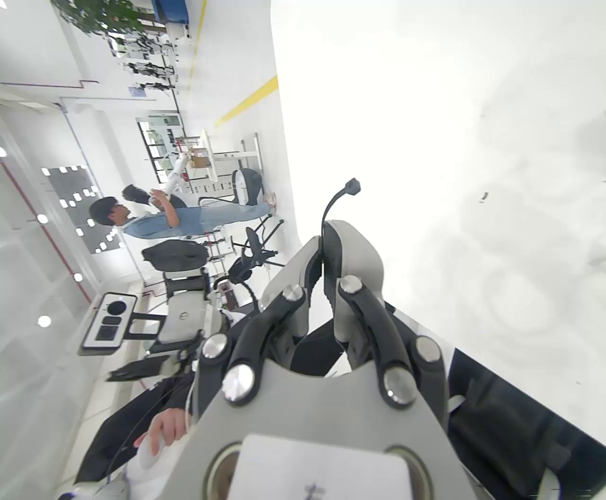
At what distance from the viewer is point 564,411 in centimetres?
20.2

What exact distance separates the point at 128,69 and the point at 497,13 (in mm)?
7812

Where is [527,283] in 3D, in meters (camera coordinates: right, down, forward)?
(0.200, 0.049, 0.205)

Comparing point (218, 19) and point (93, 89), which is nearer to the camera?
point (218, 19)

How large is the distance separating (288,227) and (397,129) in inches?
92.43

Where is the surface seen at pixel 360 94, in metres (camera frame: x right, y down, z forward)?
(0.058, -0.209, 0.316)

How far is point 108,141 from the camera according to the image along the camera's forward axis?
524.5 centimetres

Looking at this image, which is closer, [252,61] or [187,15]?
[252,61]

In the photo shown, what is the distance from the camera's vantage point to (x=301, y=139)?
501 millimetres

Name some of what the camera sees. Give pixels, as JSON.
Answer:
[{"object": "thin black zip tie", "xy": [353, 186]}]

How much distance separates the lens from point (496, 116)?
19.3cm

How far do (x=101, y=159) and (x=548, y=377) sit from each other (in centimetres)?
784.5

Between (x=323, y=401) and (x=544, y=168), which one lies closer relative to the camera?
(x=323, y=401)

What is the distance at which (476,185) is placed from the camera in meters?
0.219

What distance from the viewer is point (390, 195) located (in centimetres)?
31.6

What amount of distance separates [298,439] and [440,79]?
0.994 feet

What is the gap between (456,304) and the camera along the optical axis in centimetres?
27.1

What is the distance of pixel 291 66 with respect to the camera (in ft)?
1.501
